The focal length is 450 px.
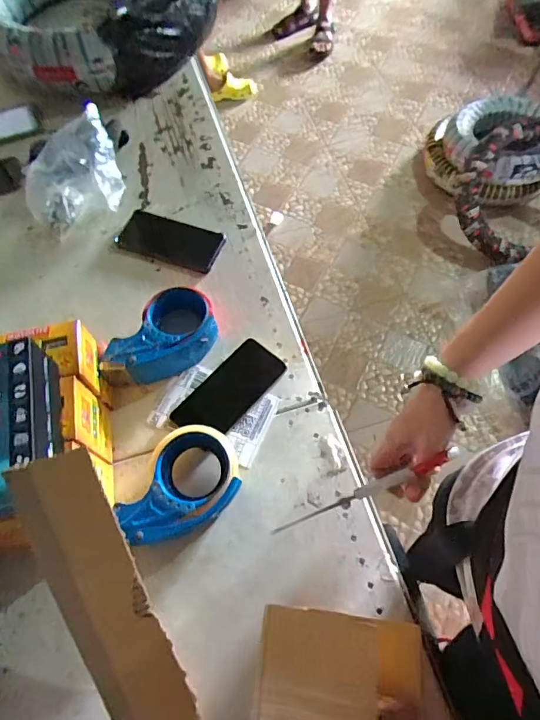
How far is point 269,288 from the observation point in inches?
26.19

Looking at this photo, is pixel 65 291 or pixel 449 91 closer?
pixel 65 291

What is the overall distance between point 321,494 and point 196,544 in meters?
0.155

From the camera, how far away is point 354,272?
5.430ft

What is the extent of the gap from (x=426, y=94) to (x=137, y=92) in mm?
1776

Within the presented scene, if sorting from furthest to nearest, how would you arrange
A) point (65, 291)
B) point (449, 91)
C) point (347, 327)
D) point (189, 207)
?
point (449, 91)
point (347, 327)
point (189, 207)
point (65, 291)

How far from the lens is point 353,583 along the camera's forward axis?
1.613 ft

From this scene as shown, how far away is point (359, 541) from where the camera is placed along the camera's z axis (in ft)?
1.665

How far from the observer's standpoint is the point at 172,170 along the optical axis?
0.784 metres

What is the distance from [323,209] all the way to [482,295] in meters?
0.694

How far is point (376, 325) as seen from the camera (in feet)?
5.128

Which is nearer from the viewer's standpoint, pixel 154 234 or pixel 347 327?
pixel 154 234

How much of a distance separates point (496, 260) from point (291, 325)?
4.125 ft

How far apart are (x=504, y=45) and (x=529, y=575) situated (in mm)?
2802

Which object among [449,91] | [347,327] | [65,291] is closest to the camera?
[65,291]

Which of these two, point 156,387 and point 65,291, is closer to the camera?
point 156,387

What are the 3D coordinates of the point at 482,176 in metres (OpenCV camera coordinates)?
(0.755, -0.653, 1.590)

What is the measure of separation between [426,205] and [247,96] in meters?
0.974

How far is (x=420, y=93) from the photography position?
7.011 ft

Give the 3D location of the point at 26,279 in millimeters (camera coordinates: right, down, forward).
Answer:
(-370, -122, 681)

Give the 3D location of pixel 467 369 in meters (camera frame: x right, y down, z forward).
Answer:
(0.182, 0.008, 0.411)

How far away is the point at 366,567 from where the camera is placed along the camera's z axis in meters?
0.497

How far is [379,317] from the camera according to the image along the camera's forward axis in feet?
5.156
